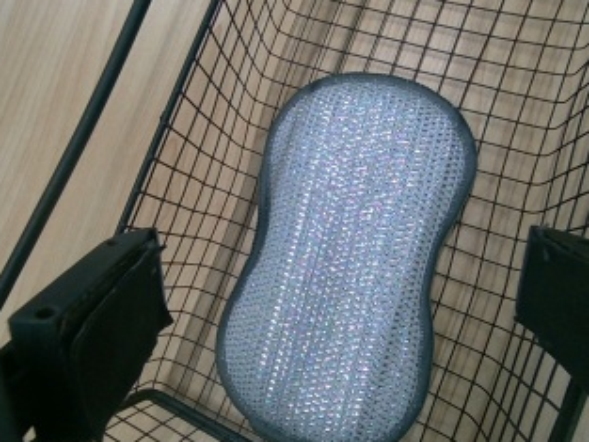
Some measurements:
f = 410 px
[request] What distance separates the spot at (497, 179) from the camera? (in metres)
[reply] approx. 0.189 metres
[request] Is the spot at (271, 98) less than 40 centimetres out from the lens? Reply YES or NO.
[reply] YES
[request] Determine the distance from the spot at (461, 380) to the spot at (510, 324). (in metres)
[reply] approx. 0.033 metres
